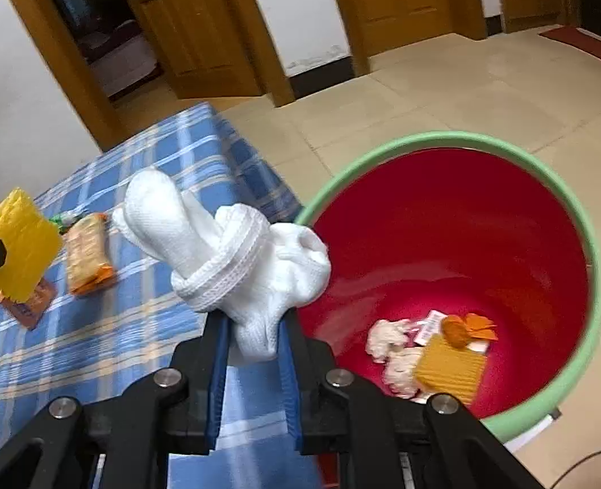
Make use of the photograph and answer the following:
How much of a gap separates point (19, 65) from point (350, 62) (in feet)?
5.322

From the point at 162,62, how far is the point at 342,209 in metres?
2.273

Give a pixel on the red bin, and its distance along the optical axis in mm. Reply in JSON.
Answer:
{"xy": [533, 226], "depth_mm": 255}

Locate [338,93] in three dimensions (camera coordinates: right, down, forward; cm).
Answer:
(20.2, -72.0, 157.1)

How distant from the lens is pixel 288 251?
0.414 feet

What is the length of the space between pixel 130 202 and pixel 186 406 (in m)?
0.070

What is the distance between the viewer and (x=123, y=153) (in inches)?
16.66

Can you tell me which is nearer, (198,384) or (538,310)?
(198,384)

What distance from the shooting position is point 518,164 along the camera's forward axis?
0.238 metres

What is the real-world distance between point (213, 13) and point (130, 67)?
1810 millimetres

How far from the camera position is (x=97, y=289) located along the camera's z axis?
253 millimetres

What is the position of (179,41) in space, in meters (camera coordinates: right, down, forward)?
(-0.699, -1.233, 1.764)

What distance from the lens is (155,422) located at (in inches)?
2.42

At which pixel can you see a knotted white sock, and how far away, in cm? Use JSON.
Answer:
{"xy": [231, 260], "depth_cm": 11.1}

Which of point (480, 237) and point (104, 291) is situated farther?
point (480, 237)

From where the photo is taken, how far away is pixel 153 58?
9.128 feet

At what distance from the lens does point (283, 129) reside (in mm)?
1481

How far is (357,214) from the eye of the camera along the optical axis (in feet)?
1.036

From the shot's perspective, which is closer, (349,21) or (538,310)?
(538,310)
